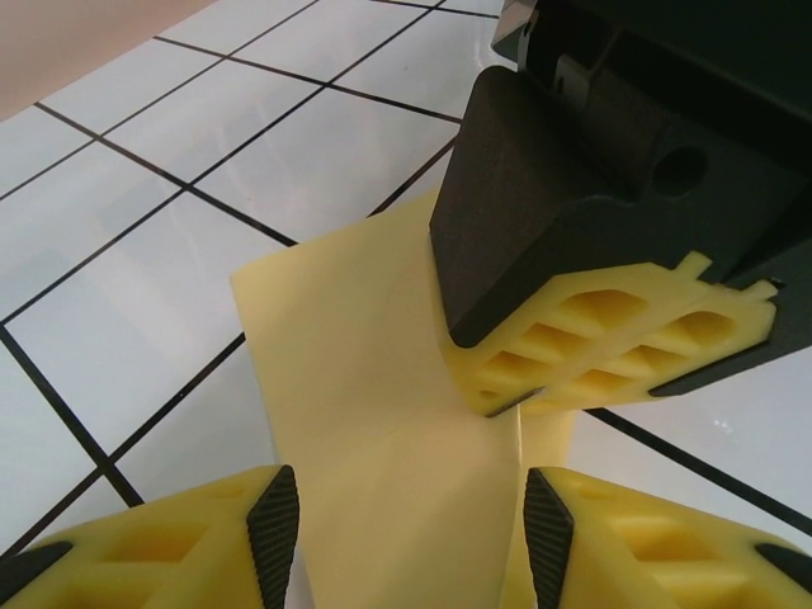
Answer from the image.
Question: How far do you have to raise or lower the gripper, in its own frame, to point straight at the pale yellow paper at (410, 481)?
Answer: 3.0cm down

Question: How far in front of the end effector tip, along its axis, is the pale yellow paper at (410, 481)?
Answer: 3.2cm

